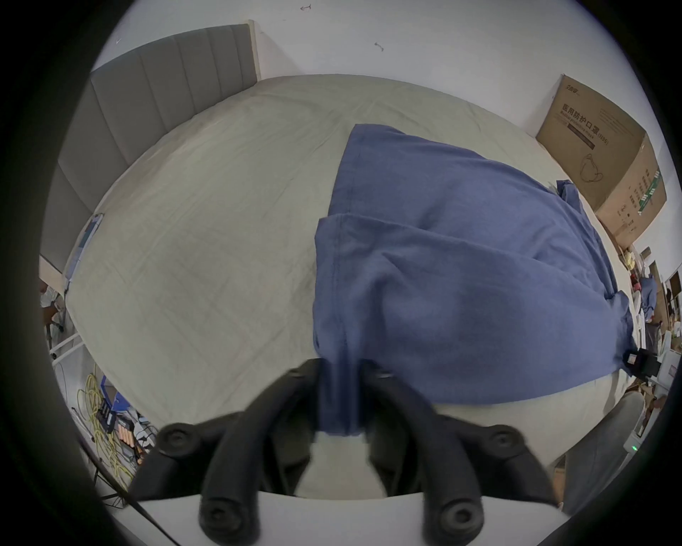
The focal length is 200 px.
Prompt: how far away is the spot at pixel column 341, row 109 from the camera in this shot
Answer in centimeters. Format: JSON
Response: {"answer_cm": 31.3}

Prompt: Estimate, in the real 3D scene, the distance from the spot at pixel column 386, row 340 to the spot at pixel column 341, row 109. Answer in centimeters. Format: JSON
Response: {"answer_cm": 41.4}

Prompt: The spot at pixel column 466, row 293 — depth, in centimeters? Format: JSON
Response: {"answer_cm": 14.6}

